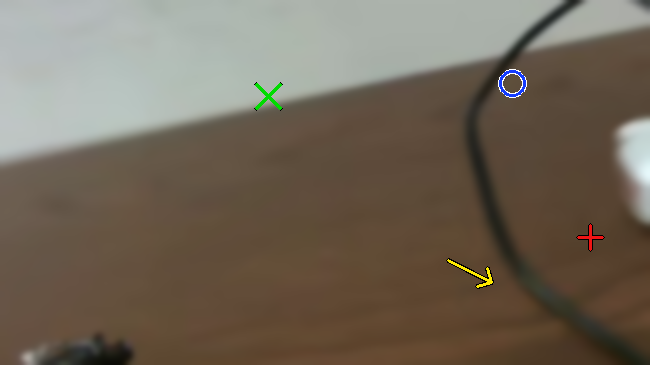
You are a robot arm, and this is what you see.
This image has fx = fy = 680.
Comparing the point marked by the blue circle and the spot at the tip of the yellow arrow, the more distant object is the point marked by the blue circle.
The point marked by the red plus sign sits 36.0 centimeters from the camera.
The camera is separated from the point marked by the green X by 64.4 centimeters.
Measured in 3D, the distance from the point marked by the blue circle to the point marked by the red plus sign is 22.0 centimeters.
